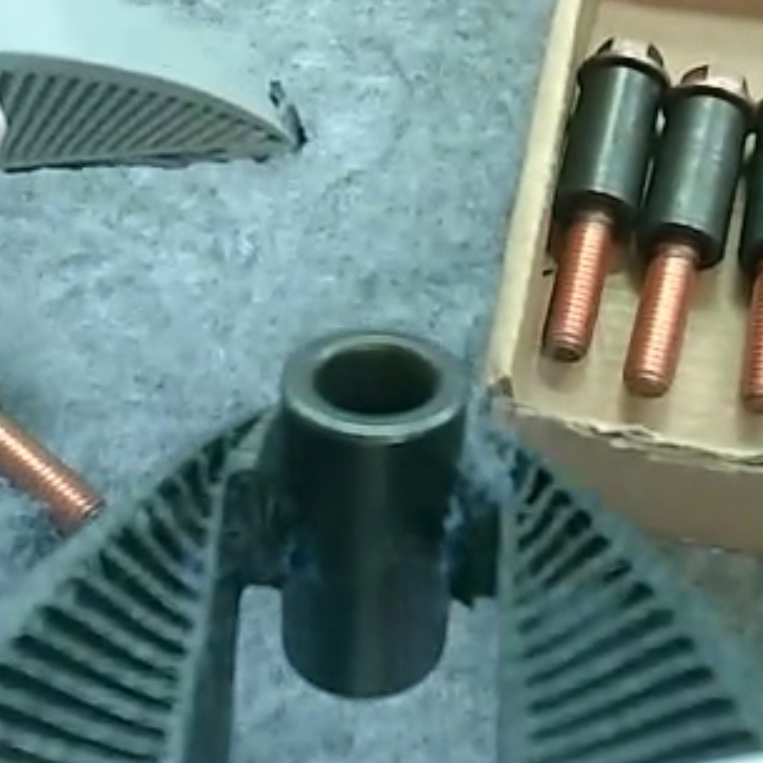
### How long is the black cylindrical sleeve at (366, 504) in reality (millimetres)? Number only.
42

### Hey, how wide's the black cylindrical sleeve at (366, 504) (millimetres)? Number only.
17

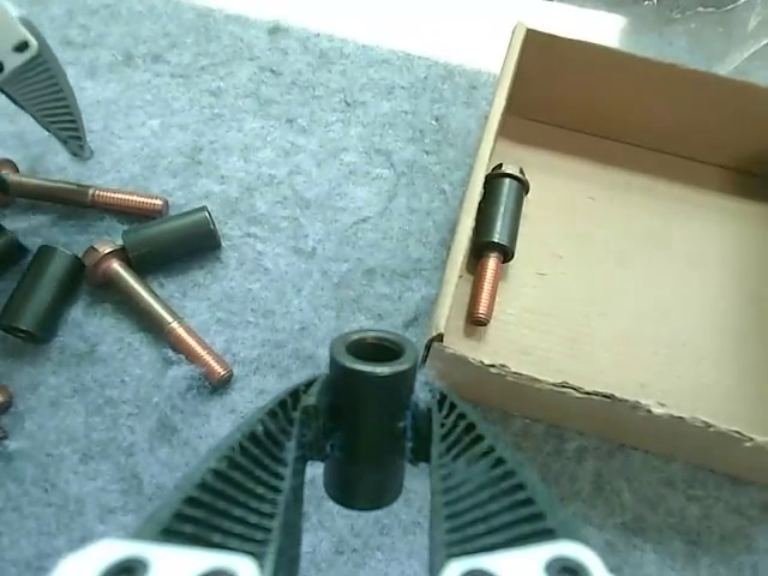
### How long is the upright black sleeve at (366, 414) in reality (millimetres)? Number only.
41

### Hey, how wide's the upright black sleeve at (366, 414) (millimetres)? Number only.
18

